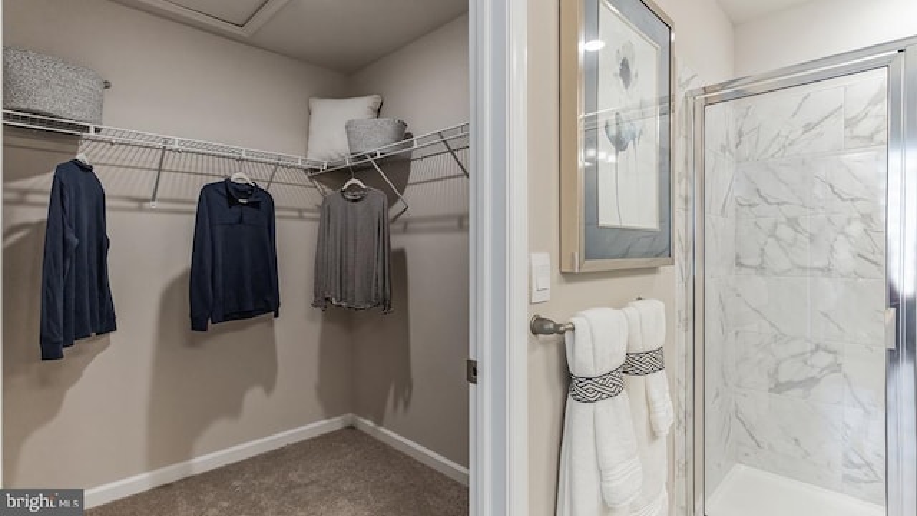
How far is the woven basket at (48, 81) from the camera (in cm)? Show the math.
Opposite edges: (2, 75), (104, 93)
Physical size: about 40.6 cm
Apparent size = sqrt((104 - 2)^2 + (93 - 75)^2) = 104 px
Focal length: about 480 px
Depth = focal length * physical size / apparent size = 480 * 40.6 / 104 = 187.4 cm
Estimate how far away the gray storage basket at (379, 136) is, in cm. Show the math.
Opposite edges: (346, 138), (406, 132)
Physical size: about 33.3 cm
Apparent size = sqrt((406 - 346)^2 + (138 - 132)^2) = 60 px
Depth = focal length * physical size / apparent size = 480 * 33.3 / 60 = 266.4 cm
